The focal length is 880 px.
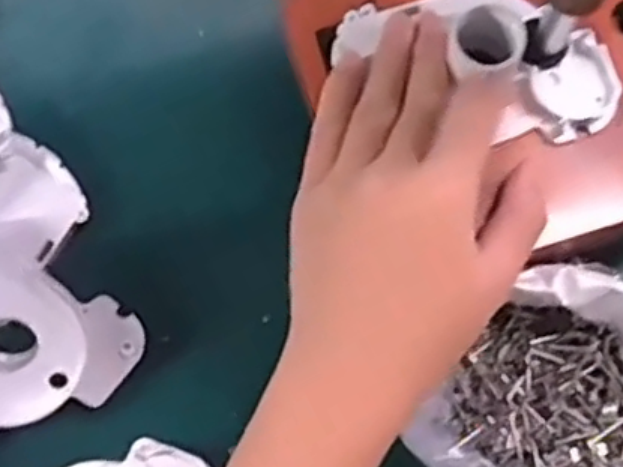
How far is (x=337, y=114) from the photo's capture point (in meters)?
0.333

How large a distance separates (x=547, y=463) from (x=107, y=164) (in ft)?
0.771

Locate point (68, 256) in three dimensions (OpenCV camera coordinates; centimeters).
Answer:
(-10.7, 1.0, 39.9)

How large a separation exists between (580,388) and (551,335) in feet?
0.080

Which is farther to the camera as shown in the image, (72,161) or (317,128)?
(72,161)

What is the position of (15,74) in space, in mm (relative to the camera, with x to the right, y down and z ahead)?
(-137, -74, 423)

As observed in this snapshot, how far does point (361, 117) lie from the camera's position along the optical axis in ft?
1.072

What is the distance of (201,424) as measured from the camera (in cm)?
37.6

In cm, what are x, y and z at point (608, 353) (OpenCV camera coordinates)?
(12.2, 4.9, 35.6)

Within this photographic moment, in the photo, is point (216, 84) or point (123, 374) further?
point (216, 84)

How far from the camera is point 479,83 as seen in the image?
0.311 meters

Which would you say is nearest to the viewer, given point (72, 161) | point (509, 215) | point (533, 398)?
point (509, 215)

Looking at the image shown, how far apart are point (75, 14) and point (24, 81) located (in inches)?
1.72

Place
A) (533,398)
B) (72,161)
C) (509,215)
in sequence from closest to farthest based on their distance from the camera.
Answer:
1. (509,215)
2. (533,398)
3. (72,161)

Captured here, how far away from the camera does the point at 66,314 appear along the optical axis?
369 millimetres

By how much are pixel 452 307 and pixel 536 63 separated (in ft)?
0.341

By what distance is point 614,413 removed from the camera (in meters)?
0.352

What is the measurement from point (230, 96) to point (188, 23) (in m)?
0.045

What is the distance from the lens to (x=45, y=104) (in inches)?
16.52

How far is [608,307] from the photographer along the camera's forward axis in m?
0.341

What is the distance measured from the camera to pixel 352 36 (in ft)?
1.135

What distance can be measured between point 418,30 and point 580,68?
0.065m
